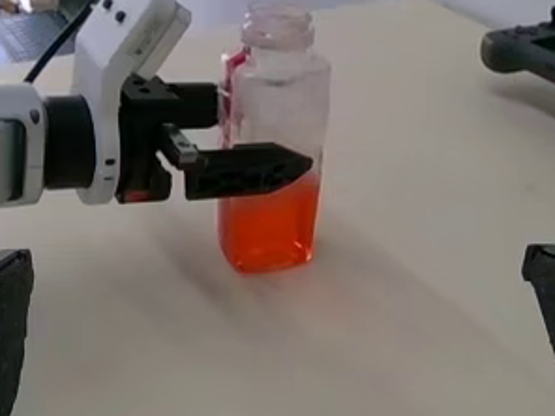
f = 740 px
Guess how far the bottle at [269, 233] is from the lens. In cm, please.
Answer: 42.7 centimeters
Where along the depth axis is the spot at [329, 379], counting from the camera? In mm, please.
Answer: 374 millimeters
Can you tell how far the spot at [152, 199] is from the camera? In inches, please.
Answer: 15.2 inches
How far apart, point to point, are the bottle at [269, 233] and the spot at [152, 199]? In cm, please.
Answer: 7.6 centimeters
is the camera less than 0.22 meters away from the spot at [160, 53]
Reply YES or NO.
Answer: NO
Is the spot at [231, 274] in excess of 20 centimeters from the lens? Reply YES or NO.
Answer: YES
